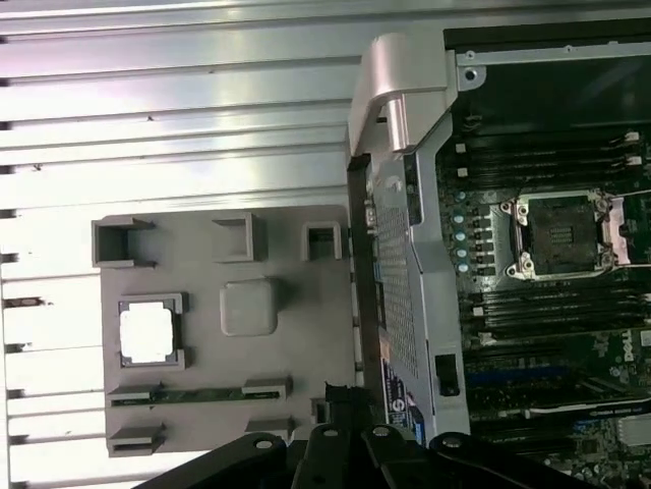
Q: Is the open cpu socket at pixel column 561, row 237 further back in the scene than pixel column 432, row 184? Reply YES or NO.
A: YES
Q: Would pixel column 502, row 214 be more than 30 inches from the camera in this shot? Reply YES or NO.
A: NO
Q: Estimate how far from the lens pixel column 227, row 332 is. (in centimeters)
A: 21.5 centimeters
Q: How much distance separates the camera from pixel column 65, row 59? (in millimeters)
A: 364 millimeters
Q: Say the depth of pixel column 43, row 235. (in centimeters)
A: 35.7 centimeters
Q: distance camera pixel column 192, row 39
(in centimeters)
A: 36.7 centimeters
